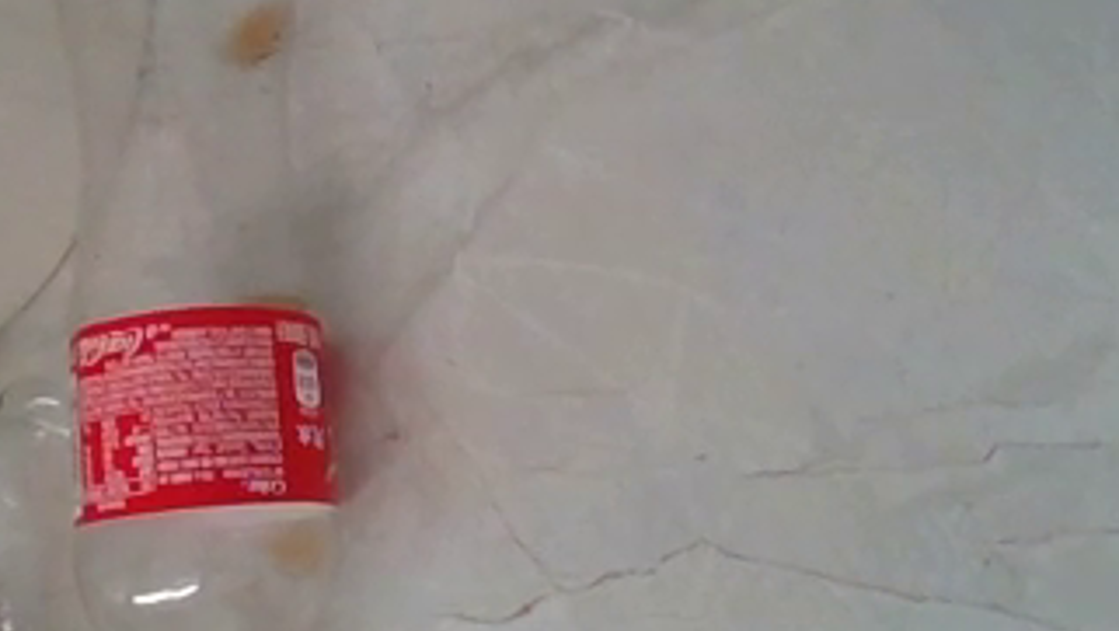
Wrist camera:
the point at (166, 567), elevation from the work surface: 0.054 meters
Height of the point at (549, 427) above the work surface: 0.000 meters
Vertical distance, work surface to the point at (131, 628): 0.053 meters
